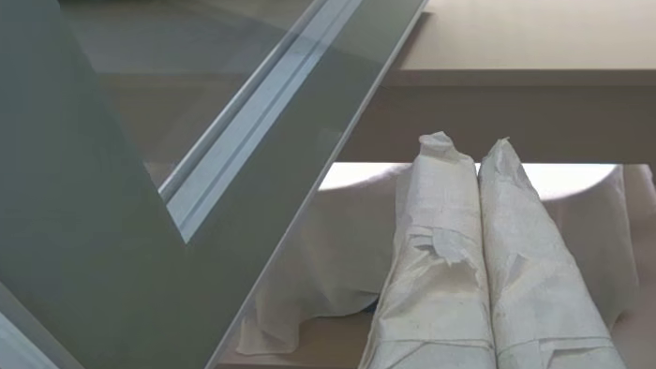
By my estimate, the spot at pixel <141, 252> is 8.7 inches from the camera.
The spot at pixel <248, 217> sits 11.1 inches from the camera.
Seen from the camera, the spot at pixel <135, 332> lies at a depth of 8.8 inches.
Seen from the camera, of the spot at pixel <111, 184> and the spot at pixel <597, 140> the further one is the spot at pixel <597, 140>.
The depth at the spot at pixel <81, 351> is 8.0 inches.
